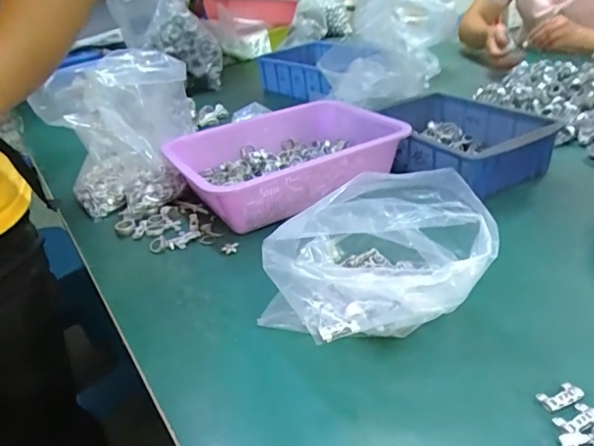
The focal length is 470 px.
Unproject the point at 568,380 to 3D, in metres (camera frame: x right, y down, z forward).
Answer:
(0.205, 0.119, 0.353)

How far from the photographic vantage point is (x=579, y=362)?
366mm

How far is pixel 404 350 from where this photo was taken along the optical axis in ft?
1.305

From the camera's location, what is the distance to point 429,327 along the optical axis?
414 mm

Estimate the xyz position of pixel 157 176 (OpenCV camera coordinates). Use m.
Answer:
(-0.200, -0.067, 0.668)

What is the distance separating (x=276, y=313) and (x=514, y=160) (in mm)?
379

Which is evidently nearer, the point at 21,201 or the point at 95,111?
the point at 21,201

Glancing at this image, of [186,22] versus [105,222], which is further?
[186,22]

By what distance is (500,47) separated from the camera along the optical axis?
1050 millimetres

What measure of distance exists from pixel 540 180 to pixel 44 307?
2.108ft

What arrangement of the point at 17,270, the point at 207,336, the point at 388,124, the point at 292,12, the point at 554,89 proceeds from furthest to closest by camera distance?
1. the point at 292,12
2. the point at 554,89
3. the point at 388,124
4. the point at 17,270
5. the point at 207,336

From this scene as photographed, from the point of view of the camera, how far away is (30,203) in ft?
1.871

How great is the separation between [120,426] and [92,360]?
0.293 m

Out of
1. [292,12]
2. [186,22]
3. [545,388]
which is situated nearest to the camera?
[545,388]

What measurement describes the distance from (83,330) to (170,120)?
708 millimetres

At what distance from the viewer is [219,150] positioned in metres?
0.736

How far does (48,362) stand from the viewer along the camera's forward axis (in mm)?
551

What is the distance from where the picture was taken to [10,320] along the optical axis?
524mm

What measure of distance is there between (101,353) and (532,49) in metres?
1.297

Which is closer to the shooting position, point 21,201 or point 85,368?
point 21,201

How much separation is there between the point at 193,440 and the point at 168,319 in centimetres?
14.3

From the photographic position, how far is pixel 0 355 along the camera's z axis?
0.530 m

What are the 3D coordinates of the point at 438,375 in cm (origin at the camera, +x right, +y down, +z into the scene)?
(11.2, 12.1, 37.2)
